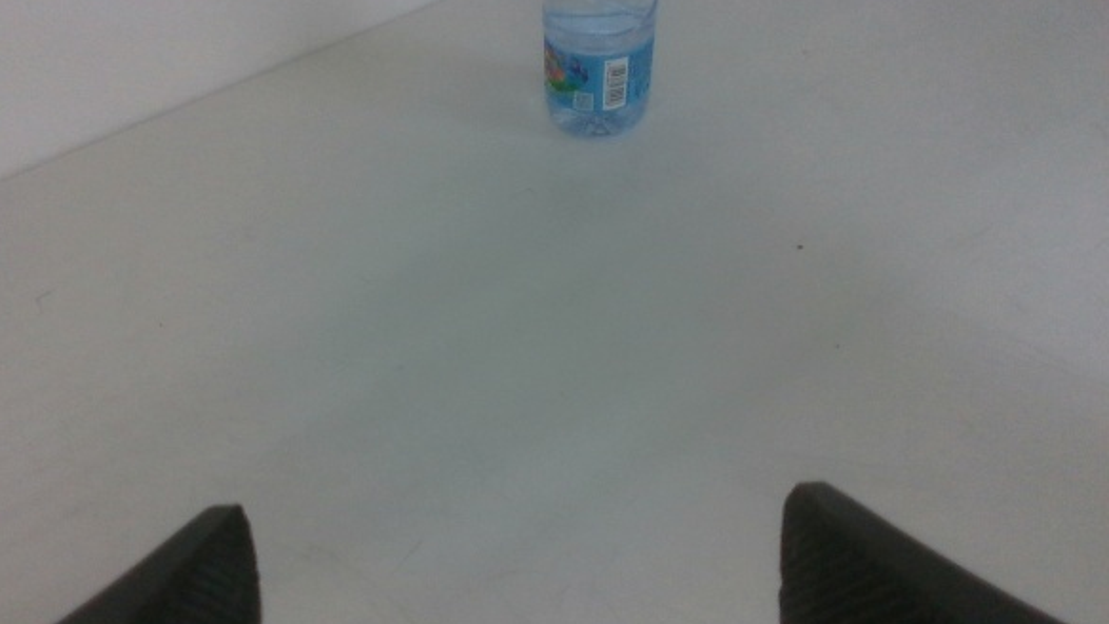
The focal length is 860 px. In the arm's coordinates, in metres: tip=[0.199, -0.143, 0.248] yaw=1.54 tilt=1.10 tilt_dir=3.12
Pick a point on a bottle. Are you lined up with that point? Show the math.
Bottle: pixel (600, 61)
Going straight down, the gripper lands: below the image
Offset right in the image ≈ 0.052 m
Offset up in the image ≈ 0.386 m
Image right, in the arm's axes = (cos(yaw), sin(yaw)) = (cos(1.54), sin(1.54)) = (0.031, 1.000)
Image up, in the arm's axes = (-sin(yaw), cos(yaw)) = (-1.000, 0.031)
Move = offset right · image right + offset up · image up = 0.052 · (0.031, 1.000) + 0.386 · (-1.000, 0.031) = (-0.384, 0.064) m
Goal = tip + move = (0.199, -0.143) + (-0.384, 0.064) = (-0.185, -0.079) m
Length of the move = √((-0.384)² + 0.064²) = 0.389 m
Lined up (within 0.02 m)? 0.389 ≥ 0.02, so no
